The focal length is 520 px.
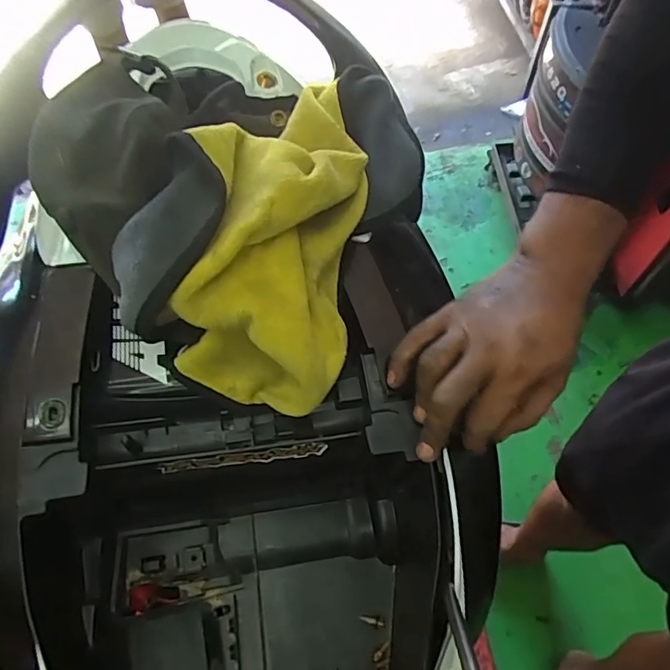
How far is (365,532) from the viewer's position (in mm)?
497

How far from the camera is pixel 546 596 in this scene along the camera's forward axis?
1094mm

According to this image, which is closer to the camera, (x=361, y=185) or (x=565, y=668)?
(x=361, y=185)

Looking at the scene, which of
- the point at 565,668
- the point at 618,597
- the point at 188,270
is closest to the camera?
the point at 188,270

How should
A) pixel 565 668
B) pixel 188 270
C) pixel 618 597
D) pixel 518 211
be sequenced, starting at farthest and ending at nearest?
1. pixel 518 211
2. pixel 618 597
3. pixel 565 668
4. pixel 188 270

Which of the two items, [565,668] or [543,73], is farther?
[543,73]

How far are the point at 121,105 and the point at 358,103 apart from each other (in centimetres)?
17.5

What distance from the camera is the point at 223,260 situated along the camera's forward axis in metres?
0.322

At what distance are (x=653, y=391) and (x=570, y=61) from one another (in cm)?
81.7

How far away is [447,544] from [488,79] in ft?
6.919

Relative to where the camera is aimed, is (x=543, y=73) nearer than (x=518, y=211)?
Yes

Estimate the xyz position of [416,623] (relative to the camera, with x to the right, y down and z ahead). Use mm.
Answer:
(73, 258, 461)

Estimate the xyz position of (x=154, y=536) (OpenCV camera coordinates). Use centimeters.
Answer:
(-16.3, 18.2, 46.6)

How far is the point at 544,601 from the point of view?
42.91 inches

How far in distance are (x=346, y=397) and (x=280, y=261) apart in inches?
4.79

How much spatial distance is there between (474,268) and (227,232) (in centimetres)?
127.0

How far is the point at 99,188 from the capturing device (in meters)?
0.327

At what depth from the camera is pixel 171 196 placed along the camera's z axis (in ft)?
1.063

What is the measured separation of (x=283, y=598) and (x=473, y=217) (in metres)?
1.333

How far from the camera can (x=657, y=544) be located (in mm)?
462

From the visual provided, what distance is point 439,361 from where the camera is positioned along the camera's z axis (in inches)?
13.37

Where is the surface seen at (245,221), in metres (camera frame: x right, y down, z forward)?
(-0.055, -0.070, 0.317)

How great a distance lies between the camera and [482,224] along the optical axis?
59.91 inches
